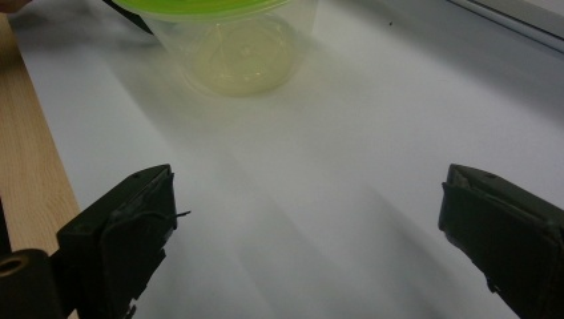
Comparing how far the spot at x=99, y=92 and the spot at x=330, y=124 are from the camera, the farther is the spot at x=99, y=92.
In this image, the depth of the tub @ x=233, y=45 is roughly 186 mm.
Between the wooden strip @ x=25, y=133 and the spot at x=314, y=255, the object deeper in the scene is the wooden strip @ x=25, y=133.
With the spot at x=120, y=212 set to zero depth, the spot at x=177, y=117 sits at 98 mm.
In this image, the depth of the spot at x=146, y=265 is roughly 73 mm.
